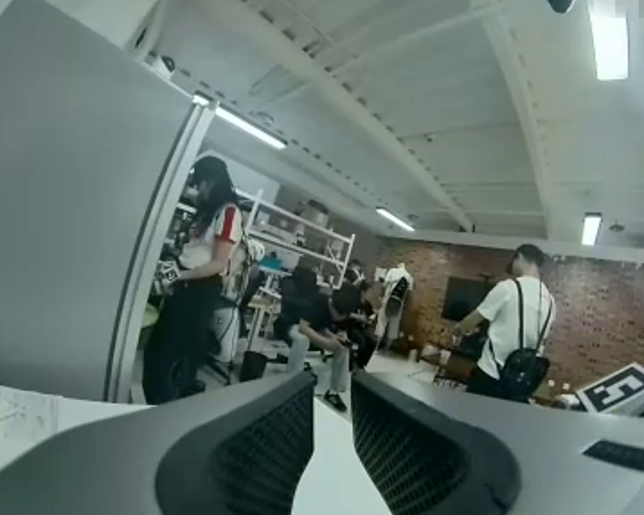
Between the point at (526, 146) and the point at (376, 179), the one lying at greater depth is the point at (376, 179).
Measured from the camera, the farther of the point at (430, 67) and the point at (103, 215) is the point at (430, 67).
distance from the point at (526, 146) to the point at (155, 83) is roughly 3.11 meters
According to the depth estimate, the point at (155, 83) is 0.52 meters from the camera.
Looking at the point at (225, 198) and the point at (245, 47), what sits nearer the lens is the point at (225, 198).
